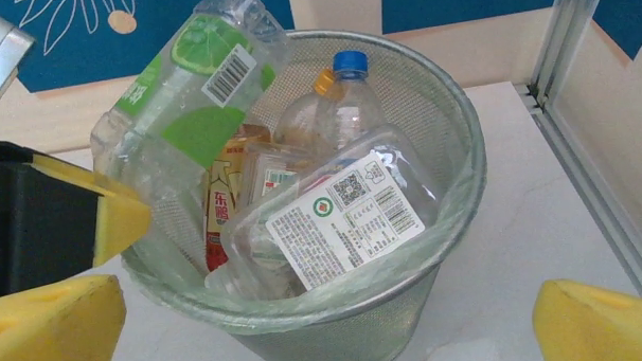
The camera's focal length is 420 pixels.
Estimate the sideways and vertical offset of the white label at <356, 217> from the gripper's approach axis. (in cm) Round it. right 2 cm / down 9 cm
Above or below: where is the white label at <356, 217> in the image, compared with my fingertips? above
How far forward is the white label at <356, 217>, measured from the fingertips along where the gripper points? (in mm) 152 mm
